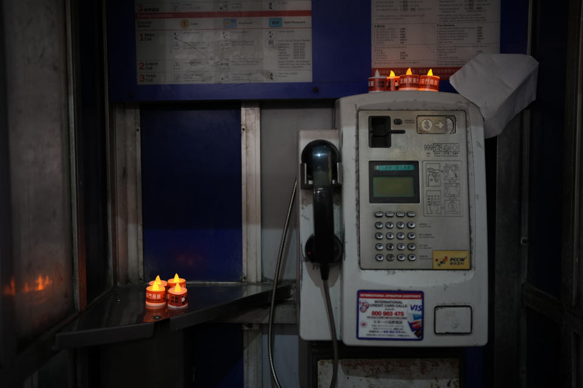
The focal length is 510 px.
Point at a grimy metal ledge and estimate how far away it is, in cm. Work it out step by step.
Position in the image: (143, 319)
Endpoints: (57, 334), (290, 287)
Size in the image = sqrt((290 - 57)^2 + (334 - 287)^2) = 238 px
True size: about 45.2 cm
Depth = focal length * true size / size in the image = 510 * 45.2 / 238 = 96.9 cm
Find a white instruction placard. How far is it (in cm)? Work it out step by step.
Position in the image: (390, 315)
Endpoints: (357, 314), (422, 316)
Size in the image = sqrt((422 - 357)^2 + (316 - 314)^2) = 65 px
True size: about 10.8 cm
Depth = focal length * true size / size in the image = 510 * 10.8 / 65 = 84.7 cm
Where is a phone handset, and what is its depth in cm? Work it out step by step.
Position in the image: (322, 202)
Endpoints: (320, 140), (325, 279)
Size in the image = sqrt((325 - 320)^2 + (279 - 140)^2) = 139 px
True size: about 22.9 cm
Depth = focal length * true size / size in the image = 510 * 22.9 / 139 = 84.0 cm
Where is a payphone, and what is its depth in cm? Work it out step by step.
Position in the image: (394, 222)
Endpoints: (392, 344), (398, 91)
Size in the image = sqrt((398 - 392)^2 + (344 - 91)^2) = 253 px
True size: about 42.4 cm
Depth = focal length * true size / size in the image = 510 * 42.4 / 253 = 85.5 cm
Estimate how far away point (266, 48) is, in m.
1.127
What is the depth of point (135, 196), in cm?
119.0
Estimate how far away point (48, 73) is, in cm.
89.3
